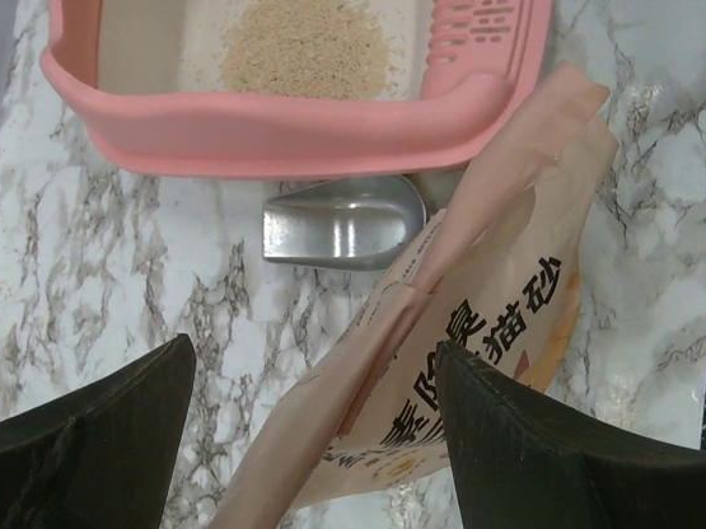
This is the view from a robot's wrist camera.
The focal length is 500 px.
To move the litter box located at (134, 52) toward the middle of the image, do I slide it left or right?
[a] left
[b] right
b
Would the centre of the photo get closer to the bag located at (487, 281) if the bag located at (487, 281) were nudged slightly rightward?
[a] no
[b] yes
a
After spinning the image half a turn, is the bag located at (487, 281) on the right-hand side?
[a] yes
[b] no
b
